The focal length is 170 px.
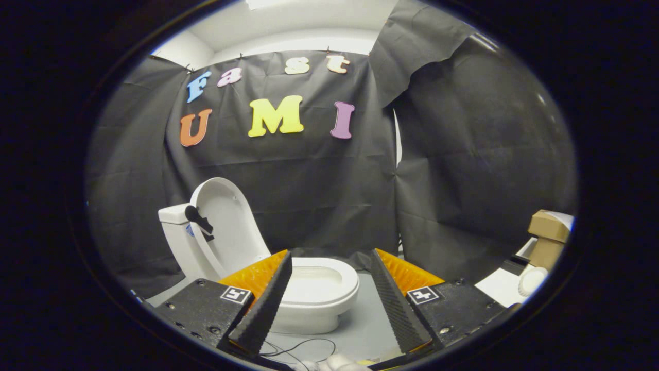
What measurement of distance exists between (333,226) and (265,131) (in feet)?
3.152

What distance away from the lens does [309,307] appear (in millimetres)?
348

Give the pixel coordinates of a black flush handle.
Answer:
(198, 221)

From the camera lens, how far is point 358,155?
116.0 centimetres

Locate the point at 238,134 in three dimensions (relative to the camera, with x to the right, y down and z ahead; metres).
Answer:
(-0.712, -0.450, 1.019)

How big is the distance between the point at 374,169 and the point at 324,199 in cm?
43.0

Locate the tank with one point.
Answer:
(174, 216)

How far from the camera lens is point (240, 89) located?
0.955 meters

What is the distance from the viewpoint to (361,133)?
44.46 inches

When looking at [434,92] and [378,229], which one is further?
[378,229]

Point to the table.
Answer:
[365,320]

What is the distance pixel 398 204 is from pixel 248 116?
1283 millimetres

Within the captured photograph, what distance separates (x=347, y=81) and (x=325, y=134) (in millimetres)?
587

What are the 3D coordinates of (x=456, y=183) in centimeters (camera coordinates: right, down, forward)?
(51.4, -2.0, 55.5)

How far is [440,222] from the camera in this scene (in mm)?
656

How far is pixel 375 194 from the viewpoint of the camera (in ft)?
3.800

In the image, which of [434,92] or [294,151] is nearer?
[434,92]

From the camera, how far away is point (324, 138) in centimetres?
112.2

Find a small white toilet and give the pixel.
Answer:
[314,297]

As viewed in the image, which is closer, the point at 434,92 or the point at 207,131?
the point at 434,92

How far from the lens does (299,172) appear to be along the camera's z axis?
115.5cm

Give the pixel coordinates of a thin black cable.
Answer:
(296, 347)
